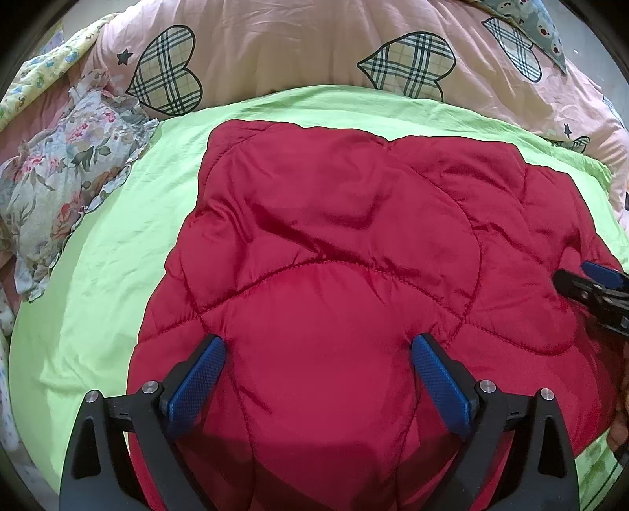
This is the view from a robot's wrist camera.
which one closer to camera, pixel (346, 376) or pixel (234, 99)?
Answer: Closer: pixel (346, 376)
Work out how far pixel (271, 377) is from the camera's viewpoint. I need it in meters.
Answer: Looks like 0.104 metres.
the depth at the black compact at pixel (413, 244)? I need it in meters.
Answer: I can't see the black compact here.
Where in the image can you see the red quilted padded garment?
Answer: (334, 244)
